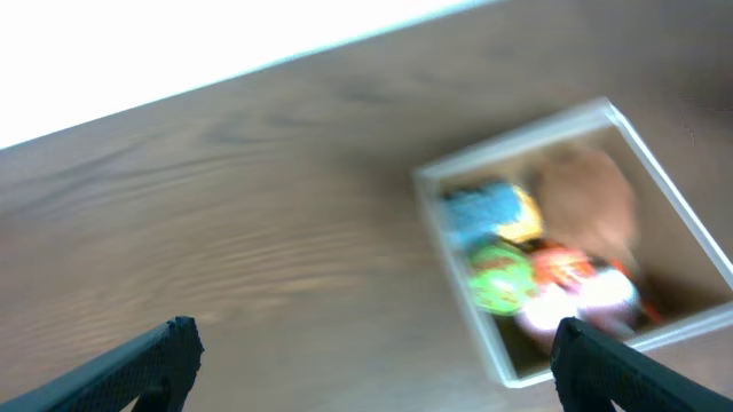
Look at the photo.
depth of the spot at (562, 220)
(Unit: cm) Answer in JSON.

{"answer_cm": 33.4}

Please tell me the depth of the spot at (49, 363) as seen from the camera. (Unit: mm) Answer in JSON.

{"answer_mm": 431}

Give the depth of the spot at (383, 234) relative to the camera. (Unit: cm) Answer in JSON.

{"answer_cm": 43.0}

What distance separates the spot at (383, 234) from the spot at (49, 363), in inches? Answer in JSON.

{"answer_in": 16.5}

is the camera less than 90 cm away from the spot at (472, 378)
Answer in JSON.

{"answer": true}

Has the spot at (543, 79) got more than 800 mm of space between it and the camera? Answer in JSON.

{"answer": false}

